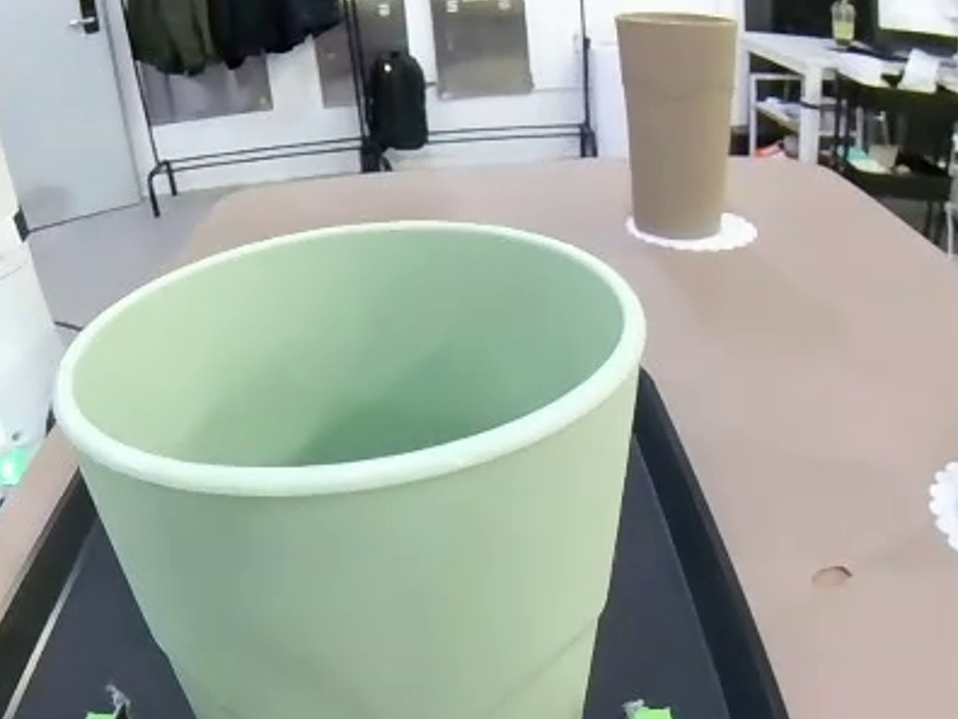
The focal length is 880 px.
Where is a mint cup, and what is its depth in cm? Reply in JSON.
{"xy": [347, 434], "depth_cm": 17.6}
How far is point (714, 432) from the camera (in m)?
0.374
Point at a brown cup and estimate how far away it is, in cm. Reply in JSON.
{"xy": [676, 56], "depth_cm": 49.5}
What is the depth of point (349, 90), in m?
3.496
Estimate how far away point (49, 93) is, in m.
3.546
